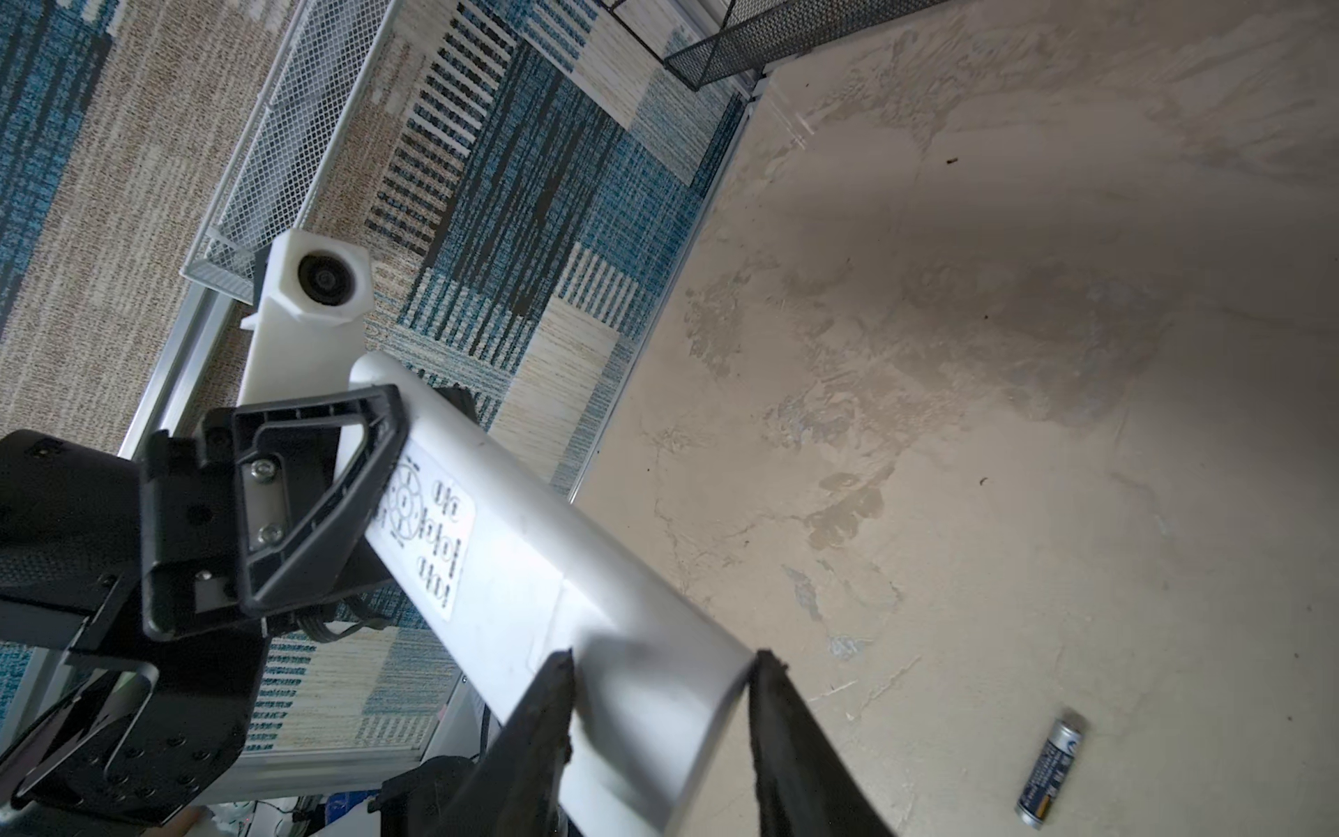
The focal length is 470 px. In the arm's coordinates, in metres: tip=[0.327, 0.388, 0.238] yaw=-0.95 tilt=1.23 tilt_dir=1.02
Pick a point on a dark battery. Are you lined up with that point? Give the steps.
Dark battery: at (1050, 769)
Where the gripper would land if lowered straight down: (657, 681)
Error right in the picture ≈ 0.010 m
Error up in the picture ≈ -0.020 m
Picture right, in the arm's axes = (cos(yaw), sin(yaw)) = (cos(-0.95), sin(-0.95)) = (0.582, -0.813)
Picture up, in the arm's axes = (-sin(yaw), cos(yaw)) = (0.813, 0.582)
Move = error right · picture right + error up · picture up = 0.010 · (0.582, -0.813) + (-0.020) · (0.813, 0.582) = (-0.010, -0.020) m
Goal = tip + move = (0.327, 0.388) + (-0.010, -0.020) = (0.317, 0.368) m
Distance to move = √((-0.010)² + (-0.020)²) = 0.022 m
Lined up (within 0.02 m)? 0.022 ≥ 0.02, so no
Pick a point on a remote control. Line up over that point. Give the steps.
Remote control: at (522, 536)
Where the gripper would land if lowered straight down: (657, 681)
Error right in the picture ≈ -0.018 m
Error up in the picture ≈ 0.026 m
Picture right, in the arm's axes = (cos(yaw), sin(yaw)) = (cos(-0.95), sin(-0.95)) = (0.582, -0.813)
Picture up, in the arm's axes = (-sin(yaw), cos(yaw)) = (0.813, 0.582)
Move = error right · picture right + error up · picture up = -0.018 · (0.582, -0.813) + 0.026 · (0.813, 0.582) = (0.011, 0.030) m
Goal = tip + move = (0.327, 0.388) + (0.011, 0.030) = (0.338, 0.418) m
Distance to move = √(0.011² + 0.030²) = 0.032 m
Lined up before moving (within 0.02 m)? 0.032 ≥ 0.02, so no
